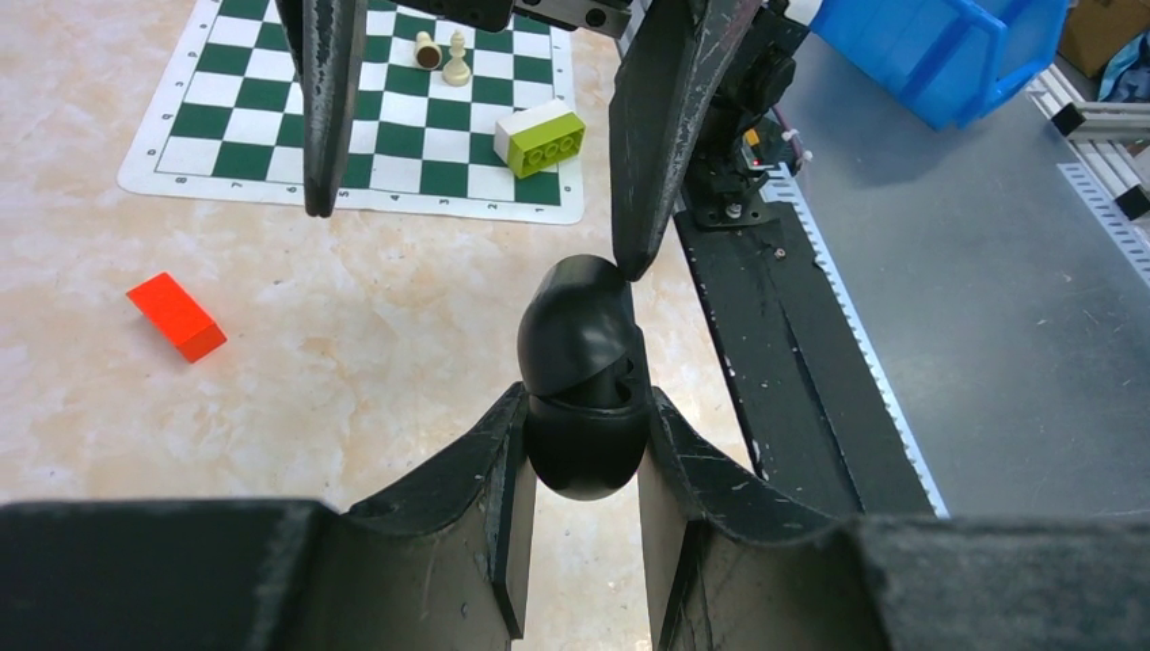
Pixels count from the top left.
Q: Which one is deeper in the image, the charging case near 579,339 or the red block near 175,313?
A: the red block
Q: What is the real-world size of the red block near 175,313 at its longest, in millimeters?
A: approximately 56 millimeters
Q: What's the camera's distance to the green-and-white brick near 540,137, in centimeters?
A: approximately 46.8 centimeters
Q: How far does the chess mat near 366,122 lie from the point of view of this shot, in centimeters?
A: approximately 48.0 centimeters
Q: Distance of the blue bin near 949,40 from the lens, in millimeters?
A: approximately 562 millimeters
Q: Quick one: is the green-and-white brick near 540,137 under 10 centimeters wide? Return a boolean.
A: true
